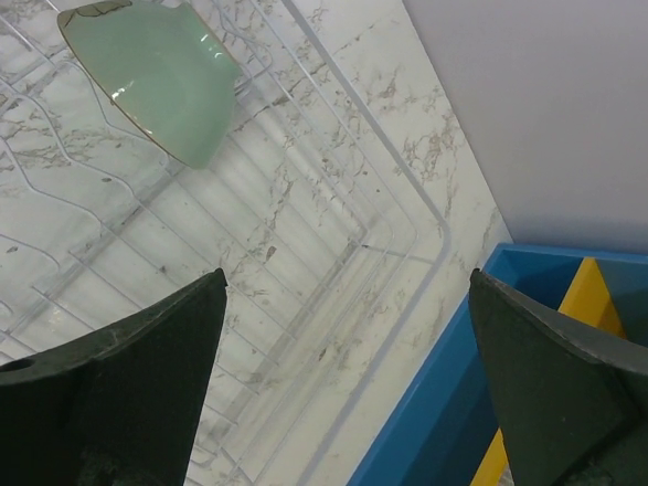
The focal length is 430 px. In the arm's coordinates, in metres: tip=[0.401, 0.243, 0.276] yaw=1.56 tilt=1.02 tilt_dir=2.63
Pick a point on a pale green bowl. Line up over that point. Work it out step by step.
Pale green bowl: at (152, 55)
Spot straight below the gripper: (153, 244)
Gap right in the picture ≈ -0.028 m
Gap up in the picture ≈ 0.112 m
Picture right, in the arm's axes = (cos(yaw), sin(yaw)) = (cos(1.56), sin(1.56)) = (0.011, 1.000)
Picture up, in the arm's axes = (-sin(yaw), cos(yaw)) = (-1.000, 0.011)
Move = gap right × picture right + gap up × picture up = -0.028 × (0.011, 1.000) + 0.112 × (-1.000, 0.011) = (-0.112, -0.027) m
Target = tip + move = (0.401, 0.243) + (-0.112, -0.027) = (0.289, 0.216) m
Distance to move = √((-0.112)² + (-0.027)²) = 0.115 m
Lined up before moving (within 0.02 m)? 0.115 ≥ 0.02, so no
